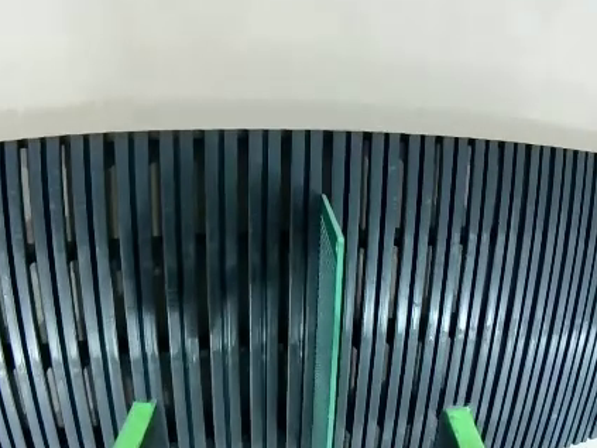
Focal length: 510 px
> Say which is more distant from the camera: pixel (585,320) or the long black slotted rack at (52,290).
pixel (585,320)
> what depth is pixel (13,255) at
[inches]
around 6.7 inches
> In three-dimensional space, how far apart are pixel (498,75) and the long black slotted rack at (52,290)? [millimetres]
around 220 millimetres
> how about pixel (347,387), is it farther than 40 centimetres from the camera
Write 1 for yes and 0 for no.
0
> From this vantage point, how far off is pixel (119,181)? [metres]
around 0.171 metres
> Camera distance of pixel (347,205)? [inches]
around 7.7 inches
